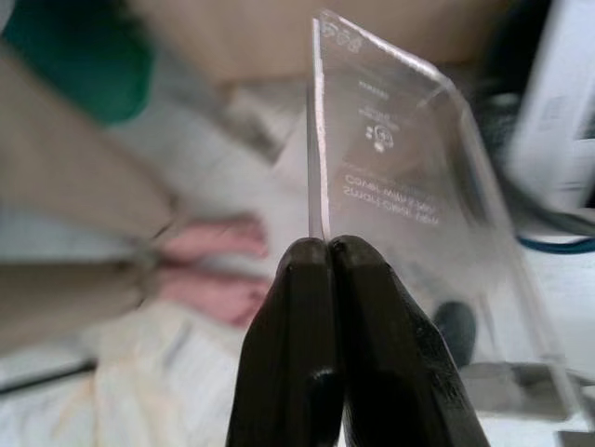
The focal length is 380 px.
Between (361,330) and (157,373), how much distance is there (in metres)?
0.704

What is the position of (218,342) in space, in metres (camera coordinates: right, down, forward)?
(-0.144, 0.208, 0.647)

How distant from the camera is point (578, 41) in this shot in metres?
0.383

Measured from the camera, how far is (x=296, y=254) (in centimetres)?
8.0

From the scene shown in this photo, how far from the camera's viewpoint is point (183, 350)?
2.159 ft

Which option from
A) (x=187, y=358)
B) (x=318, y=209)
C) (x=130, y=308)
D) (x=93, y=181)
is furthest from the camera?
(x=187, y=358)

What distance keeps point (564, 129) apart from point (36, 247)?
0.987m

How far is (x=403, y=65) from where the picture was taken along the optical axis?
0.179 meters

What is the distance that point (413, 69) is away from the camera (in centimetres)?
18.2

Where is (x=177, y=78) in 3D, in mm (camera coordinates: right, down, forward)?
(-280, -322, 841)

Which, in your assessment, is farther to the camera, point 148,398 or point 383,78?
point 148,398

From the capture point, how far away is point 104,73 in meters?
0.839

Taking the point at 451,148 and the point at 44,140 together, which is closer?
the point at 451,148

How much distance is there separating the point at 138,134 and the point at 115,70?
15.3 cm

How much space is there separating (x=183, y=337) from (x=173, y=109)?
0.494 metres

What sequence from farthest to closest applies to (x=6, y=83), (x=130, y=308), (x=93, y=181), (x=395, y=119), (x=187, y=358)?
(x=187, y=358), (x=130, y=308), (x=93, y=181), (x=6, y=83), (x=395, y=119)

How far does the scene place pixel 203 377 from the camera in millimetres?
644

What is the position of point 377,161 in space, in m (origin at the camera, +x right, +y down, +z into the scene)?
(0.030, -0.024, 0.147)

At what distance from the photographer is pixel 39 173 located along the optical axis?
1.069 ft

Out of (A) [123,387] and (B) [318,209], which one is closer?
(B) [318,209]

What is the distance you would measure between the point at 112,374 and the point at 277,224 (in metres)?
0.413

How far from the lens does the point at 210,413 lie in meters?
0.633
